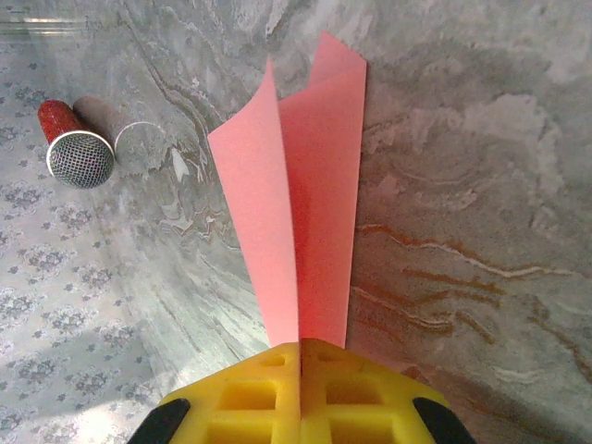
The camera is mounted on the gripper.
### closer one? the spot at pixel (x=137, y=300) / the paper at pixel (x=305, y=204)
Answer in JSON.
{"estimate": "paper at pixel (x=305, y=204)"}

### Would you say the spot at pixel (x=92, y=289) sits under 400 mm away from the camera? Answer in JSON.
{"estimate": false}

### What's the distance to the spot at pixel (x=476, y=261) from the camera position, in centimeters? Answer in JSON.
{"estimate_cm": 6.9}

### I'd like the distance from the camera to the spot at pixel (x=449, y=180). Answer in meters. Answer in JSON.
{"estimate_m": 0.069}

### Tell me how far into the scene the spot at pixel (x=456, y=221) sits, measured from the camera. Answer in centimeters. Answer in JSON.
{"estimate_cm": 7.0}

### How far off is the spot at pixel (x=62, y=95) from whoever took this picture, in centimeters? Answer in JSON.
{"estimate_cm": 50.6}

